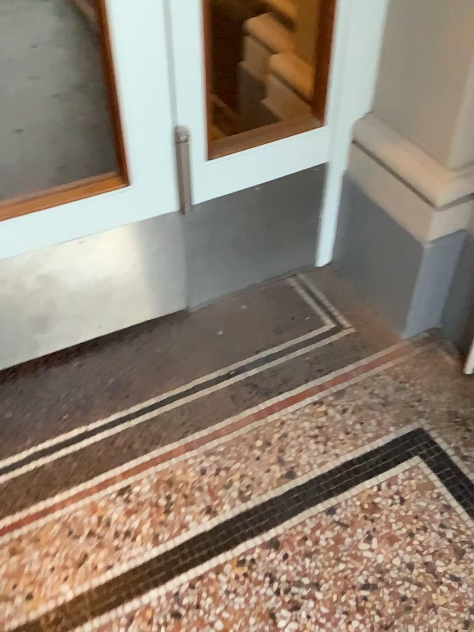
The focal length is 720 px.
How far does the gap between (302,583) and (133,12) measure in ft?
3.45

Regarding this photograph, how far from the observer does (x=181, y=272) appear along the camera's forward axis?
5.57 feet

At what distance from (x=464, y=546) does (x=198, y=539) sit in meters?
0.50

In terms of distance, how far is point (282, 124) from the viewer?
1.61 metres

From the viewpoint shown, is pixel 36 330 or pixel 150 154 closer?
pixel 150 154

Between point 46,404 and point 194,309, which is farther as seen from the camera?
point 194,309

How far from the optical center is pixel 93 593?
4.22ft

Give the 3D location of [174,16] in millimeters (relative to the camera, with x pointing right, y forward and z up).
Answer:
(-112, 1272, 532)

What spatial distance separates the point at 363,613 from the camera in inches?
49.8

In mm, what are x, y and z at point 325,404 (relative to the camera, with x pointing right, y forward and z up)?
(197, 1587, -196)

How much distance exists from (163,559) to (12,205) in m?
0.74

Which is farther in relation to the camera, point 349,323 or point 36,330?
point 349,323

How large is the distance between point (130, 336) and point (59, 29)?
1.81 m

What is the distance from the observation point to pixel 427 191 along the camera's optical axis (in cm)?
147

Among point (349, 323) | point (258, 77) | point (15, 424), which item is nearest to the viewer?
point (15, 424)

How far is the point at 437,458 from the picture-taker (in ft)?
4.89

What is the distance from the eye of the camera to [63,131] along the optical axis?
2.38 metres

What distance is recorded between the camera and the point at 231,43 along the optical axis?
2154 mm

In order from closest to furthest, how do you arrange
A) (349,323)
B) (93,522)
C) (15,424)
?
1. (93,522)
2. (15,424)
3. (349,323)

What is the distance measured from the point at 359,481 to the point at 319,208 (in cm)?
69

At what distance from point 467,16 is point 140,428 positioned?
1.02 metres

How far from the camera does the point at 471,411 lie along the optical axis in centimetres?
157

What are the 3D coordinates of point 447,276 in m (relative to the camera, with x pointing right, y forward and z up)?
(0.48, 1.63, 0.09)
